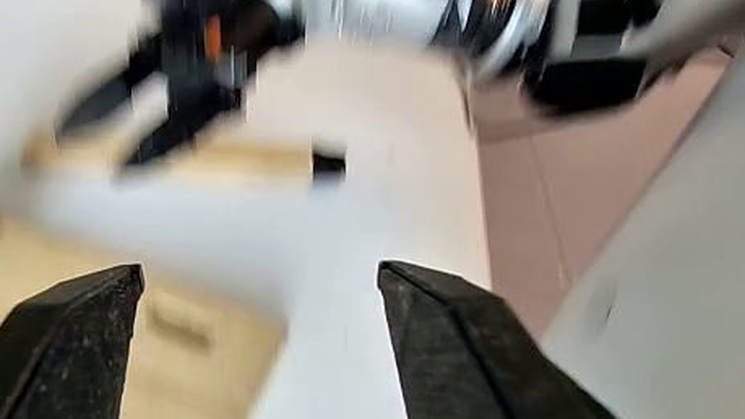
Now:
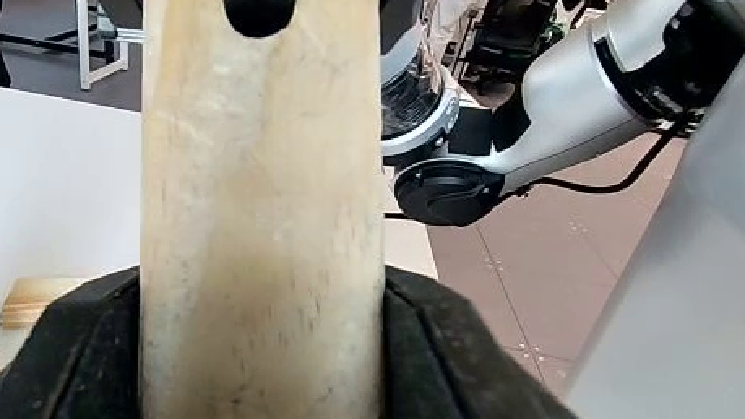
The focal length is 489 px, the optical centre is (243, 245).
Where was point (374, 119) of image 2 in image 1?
moved
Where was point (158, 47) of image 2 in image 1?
moved
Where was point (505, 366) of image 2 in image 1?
on the gripper
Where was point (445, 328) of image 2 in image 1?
on the gripper
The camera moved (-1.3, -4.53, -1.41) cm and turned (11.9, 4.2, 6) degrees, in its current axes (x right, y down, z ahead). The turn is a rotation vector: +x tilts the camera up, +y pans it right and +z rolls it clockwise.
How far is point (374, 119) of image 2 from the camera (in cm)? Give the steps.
In image 1: it moved, so can't triangulate
Depth ≈ 7.6 cm
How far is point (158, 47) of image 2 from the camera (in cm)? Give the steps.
In image 1: it moved, so can't triangulate
Depth ≈ 7.5 cm
